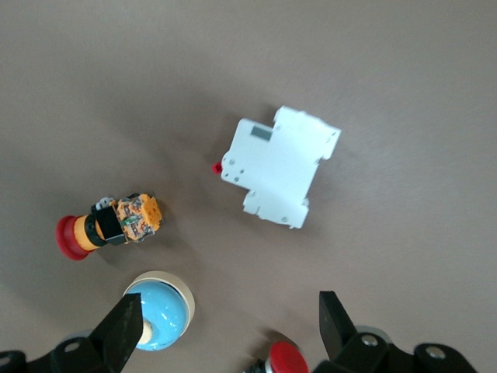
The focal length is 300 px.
- Relative to the gripper, is the red push button at <287, 359> on the left? Format: JSON
- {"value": false}
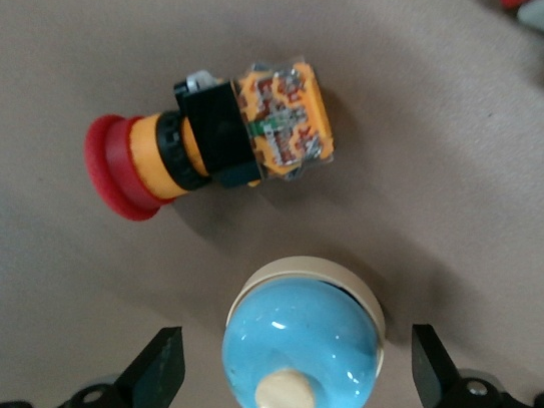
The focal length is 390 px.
- Relative to the gripper, is the red-capped orange push-button switch at <200, 150> on the left? Format: JSON
- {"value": true}
